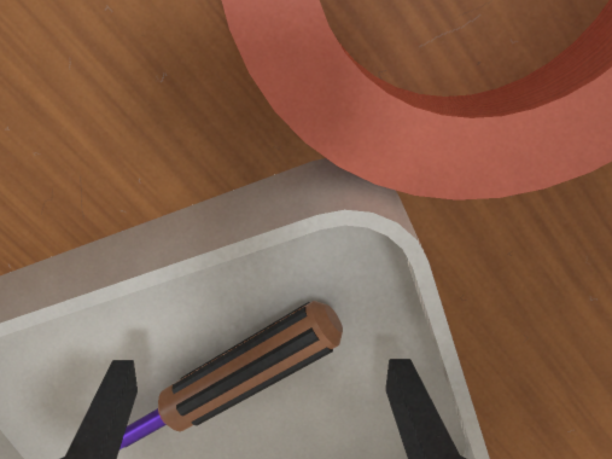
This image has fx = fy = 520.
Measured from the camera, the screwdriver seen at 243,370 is 6.3 in away.
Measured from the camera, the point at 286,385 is 7.2 in away.
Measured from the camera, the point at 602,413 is 7.6 in away.
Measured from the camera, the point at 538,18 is 5.4 in away.
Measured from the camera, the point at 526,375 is 7.3 in away.
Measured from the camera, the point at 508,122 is 4.9 in away.
